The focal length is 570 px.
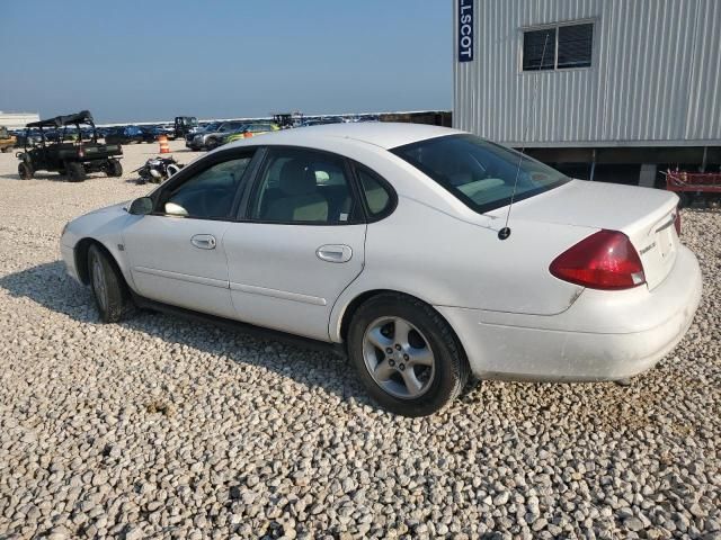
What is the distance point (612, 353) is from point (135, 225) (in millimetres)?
3513

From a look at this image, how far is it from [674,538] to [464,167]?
207 cm

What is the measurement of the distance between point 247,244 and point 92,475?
1.55 m

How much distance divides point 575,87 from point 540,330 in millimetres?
9387

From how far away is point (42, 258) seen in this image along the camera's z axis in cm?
769

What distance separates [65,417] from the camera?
11.4 feet

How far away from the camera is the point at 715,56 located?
9547 millimetres

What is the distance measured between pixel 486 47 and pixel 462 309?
32.9 ft

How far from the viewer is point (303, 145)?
142 inches

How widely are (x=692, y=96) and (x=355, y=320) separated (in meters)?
9.35

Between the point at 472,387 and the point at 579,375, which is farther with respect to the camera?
the point at 472,387

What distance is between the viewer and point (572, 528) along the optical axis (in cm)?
235

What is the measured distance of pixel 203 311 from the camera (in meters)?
4.15

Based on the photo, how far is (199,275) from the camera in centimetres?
399

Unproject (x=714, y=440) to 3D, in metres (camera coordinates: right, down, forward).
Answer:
(1.77, 0.85, 2.86)

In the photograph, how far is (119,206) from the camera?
5035 millimetres

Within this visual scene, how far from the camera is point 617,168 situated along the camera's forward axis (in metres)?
12.4

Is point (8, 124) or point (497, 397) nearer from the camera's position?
point (497, 397)

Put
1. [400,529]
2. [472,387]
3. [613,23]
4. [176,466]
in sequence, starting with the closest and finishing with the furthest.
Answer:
1. [400,529]
2. [176,466]
3. [472,387]
4. [613,23]

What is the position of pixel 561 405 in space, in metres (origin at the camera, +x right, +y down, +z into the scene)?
(1.15, 0.78, 3.28)

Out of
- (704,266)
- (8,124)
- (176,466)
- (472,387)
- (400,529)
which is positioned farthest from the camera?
(8,124)

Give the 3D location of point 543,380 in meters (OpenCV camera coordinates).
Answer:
(0.90, 0.55, 2.81)
